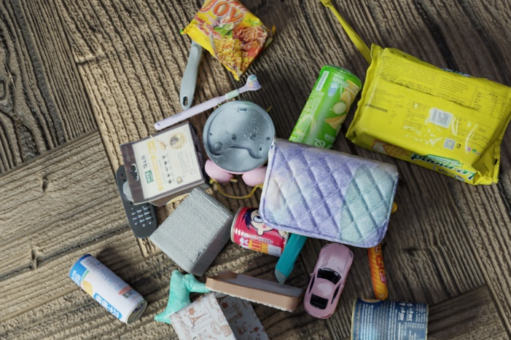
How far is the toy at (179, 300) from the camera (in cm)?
110.5
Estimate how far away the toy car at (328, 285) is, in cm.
104.9
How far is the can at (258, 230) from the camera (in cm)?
106.4
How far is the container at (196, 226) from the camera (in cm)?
108.0
